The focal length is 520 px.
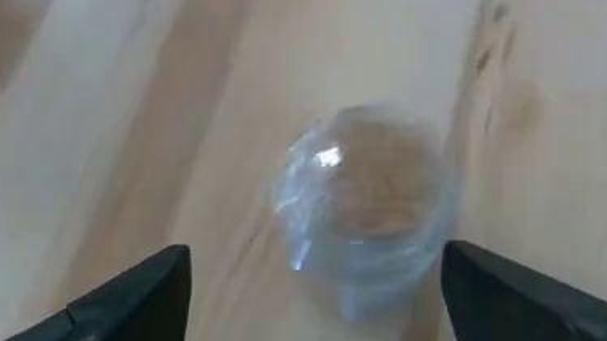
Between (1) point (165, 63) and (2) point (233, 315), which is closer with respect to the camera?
(2) point (233, 315)

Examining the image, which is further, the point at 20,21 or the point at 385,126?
the point at 20,21

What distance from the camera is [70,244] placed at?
0.169 m

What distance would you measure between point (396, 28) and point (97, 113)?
117 millimetres

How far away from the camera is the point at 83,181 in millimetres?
179

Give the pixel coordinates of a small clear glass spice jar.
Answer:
(372,212)

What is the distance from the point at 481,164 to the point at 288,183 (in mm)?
63

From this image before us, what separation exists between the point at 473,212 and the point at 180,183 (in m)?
0.096

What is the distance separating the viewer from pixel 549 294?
8.2 cm

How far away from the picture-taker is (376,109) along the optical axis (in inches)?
7.26

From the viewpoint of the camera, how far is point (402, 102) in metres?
0.185

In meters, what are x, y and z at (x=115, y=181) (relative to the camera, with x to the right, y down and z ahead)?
(-0.066, 0.004, 0.178)

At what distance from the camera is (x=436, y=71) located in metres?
0.190

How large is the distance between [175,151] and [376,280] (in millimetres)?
82

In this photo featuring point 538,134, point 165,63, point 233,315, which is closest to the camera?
point 233,315

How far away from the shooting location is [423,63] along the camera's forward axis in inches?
7.57

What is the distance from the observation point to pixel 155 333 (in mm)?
82

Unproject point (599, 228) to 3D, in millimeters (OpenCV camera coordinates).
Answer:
(88, 17, 162)
